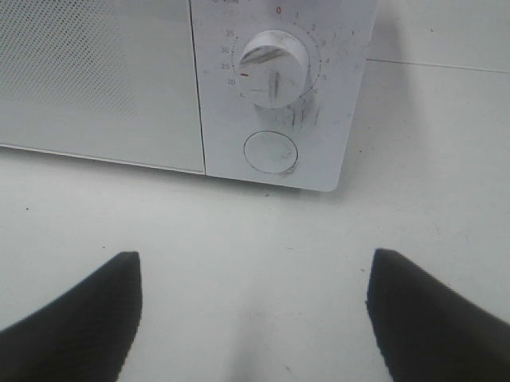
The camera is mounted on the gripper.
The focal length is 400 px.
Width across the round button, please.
About 3.5 cm.
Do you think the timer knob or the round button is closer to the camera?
The timer knob.
